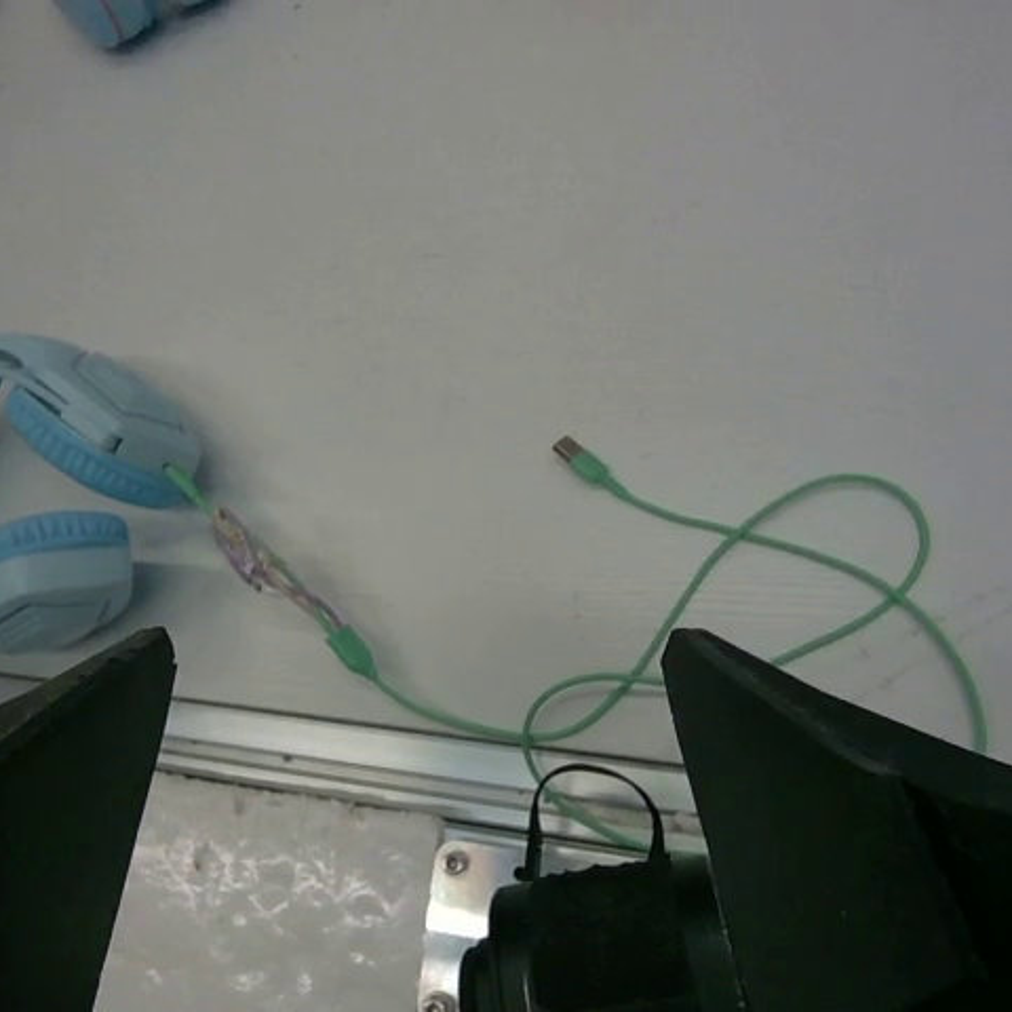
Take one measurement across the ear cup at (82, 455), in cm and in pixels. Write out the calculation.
Actual span ≈ 9.9 cm
Endpoints: (8, 409), (167, 508)
Span in the image = √((167 - 8)² + (508 - 409)²) = 187 px
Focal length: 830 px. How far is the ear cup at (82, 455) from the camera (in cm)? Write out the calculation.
Distance from the camera = focal length · actual span / span in the image = 830 · 9.9 / 187 = 43.9 cm
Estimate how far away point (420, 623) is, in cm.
42.6
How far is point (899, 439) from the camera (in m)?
0.39
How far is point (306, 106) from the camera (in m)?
0.56
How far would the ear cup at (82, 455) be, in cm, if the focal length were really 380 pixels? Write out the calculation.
Distance from the camera = focal length · actual span / span in the image = 380 · 9.9 / 187 = 20.1 cm
